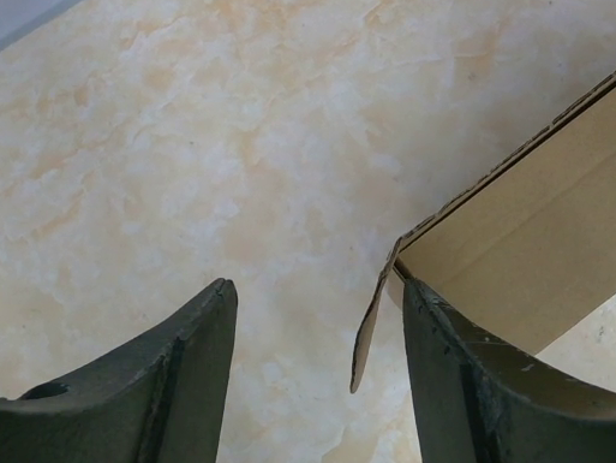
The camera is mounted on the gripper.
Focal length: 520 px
Tell me how far into the scene pixel x=24, y=267 sits, measured from the camera. [cm]
43.5 centimeters

dist pixel x=162, y=286 to pixel x=299, y=215 in cm?
12.1 centimeters

How far back from the lens is pixel x=299, y=215 in cm?
40.2 centimeters

Which object has the greater depth, pixel x=223, y=339 or pixel x=545, y=1?
pixel x=545, y=1

How far apart are pixel x=24, y=267 and pixel x=162, y=57 in real space, point to point in cm?
21.4 centimeters

Pixel x=259, y=166 is how far from the camera in cm?
41.6 centimeters

